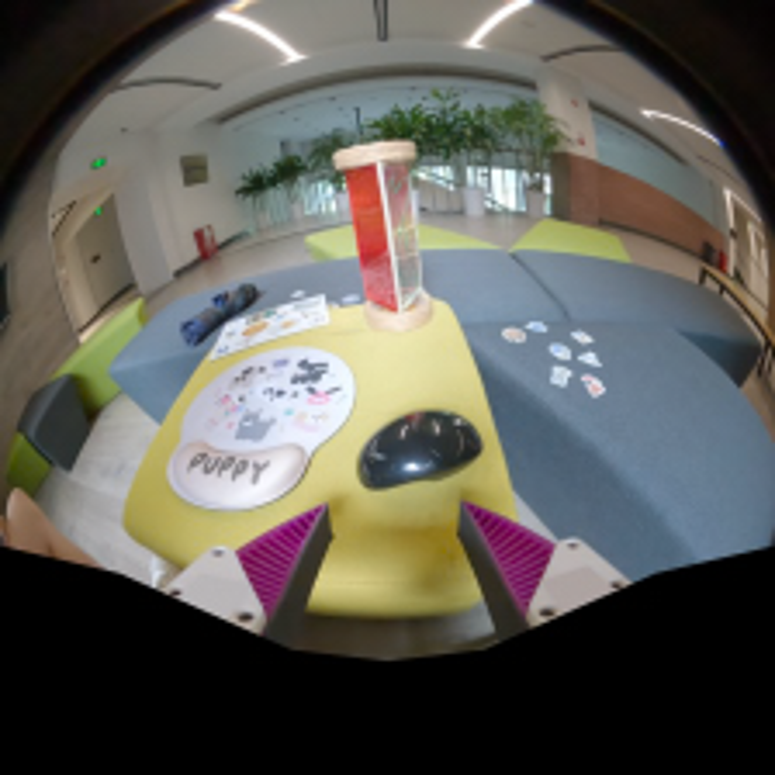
Roughly how long would you say the black glossy mouse at (420, 444) is?
Answer: around 95mm
